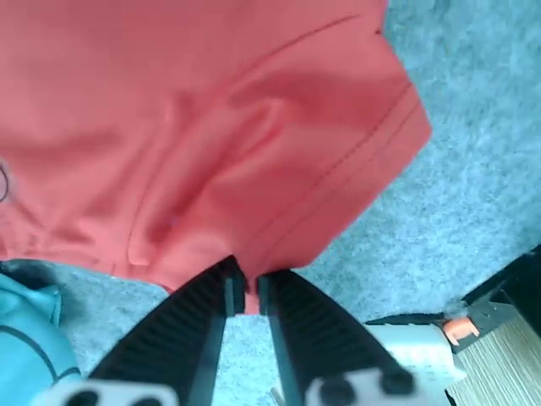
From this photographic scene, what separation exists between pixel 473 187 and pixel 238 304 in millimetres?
131

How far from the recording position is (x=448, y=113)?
0.161 m

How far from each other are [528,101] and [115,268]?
7.60 inches

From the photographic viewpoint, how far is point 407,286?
221 millimetres

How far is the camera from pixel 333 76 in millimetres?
128

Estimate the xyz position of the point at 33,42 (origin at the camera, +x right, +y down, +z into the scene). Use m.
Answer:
(-0.075, -0.052, 0.122)

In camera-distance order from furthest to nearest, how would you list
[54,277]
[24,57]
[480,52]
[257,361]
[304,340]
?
[257,361]
[54,277]
[480,52]
[24,57]
[304,340]

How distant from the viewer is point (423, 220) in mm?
193

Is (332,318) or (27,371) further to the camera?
(27,371)

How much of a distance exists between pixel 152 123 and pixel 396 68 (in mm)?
87

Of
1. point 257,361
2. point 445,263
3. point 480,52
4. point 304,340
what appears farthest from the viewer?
point 257,361

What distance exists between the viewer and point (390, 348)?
224 mm

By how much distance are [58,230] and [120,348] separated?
92 mm

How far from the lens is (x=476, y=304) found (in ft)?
0.763

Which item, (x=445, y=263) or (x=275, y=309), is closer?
(x=275, y=309)

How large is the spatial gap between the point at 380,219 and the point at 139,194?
11.4cm

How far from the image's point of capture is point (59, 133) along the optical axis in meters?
0.140

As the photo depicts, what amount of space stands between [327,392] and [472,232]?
0.161m

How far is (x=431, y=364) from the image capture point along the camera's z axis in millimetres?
237

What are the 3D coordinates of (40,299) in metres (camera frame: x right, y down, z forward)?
(-0.104, 0.044, 0.175)

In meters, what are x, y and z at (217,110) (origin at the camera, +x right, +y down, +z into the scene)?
(-0.018, -0.033, 0.136)

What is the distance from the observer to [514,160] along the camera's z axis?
0.582ft

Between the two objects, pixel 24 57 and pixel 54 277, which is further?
pixel 54 277
